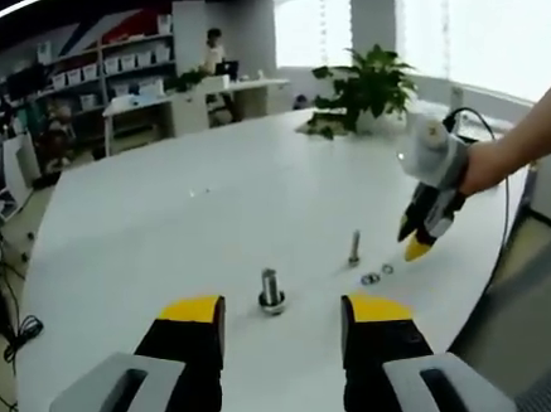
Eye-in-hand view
[request] Looking at this photo, would you say pixel (440, 214) is nearer to the camera than pixel (208, 193)? Answer yes or no.
[reply] Yes.
[request] i need the depth for pixel (257, 29)
[reply] 165.0 inches.
[request] What is the depth value of pixel (296, 121)?
[reply] 47.6 inches.
[request] By what amount is pixel (309, 17) deeper than pixel (185, 173)?
[reply] 94.4 inches.
[request] From where this photo was taken, how far away is pixel (225, 153)?
[reply] 34.4 inches.
